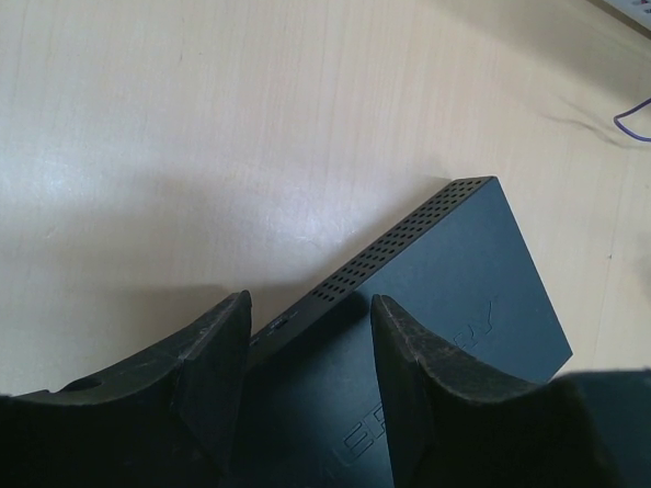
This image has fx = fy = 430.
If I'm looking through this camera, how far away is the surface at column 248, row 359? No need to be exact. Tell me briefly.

About 14cm.

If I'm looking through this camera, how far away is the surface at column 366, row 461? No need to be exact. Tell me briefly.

About 15cm.

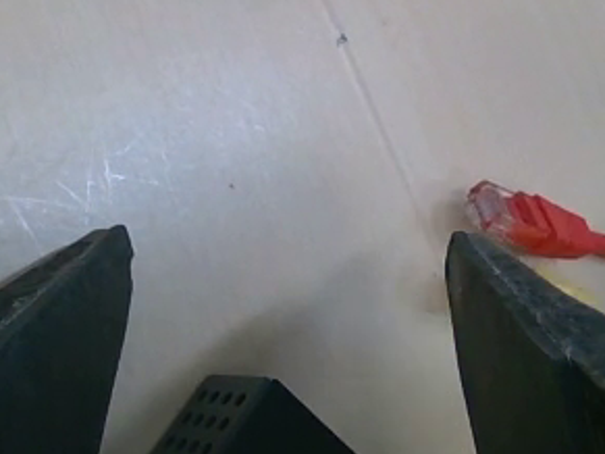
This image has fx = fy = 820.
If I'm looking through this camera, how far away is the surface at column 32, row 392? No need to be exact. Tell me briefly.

About 11cm.

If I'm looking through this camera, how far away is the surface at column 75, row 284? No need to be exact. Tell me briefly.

About 12cm.

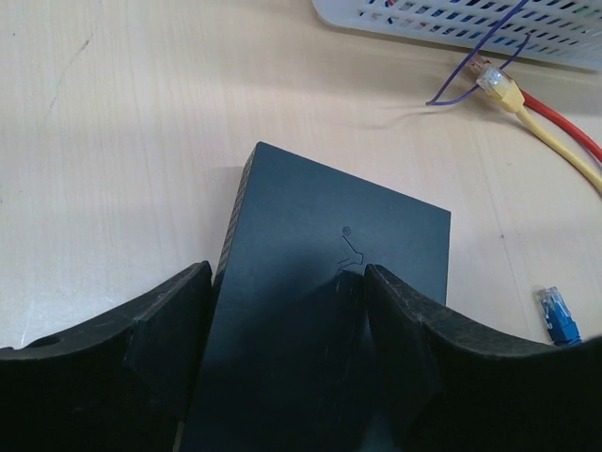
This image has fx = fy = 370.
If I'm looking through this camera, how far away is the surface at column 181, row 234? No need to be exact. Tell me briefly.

About 15cm.

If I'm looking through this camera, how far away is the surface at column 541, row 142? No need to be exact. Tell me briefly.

About 26cm.

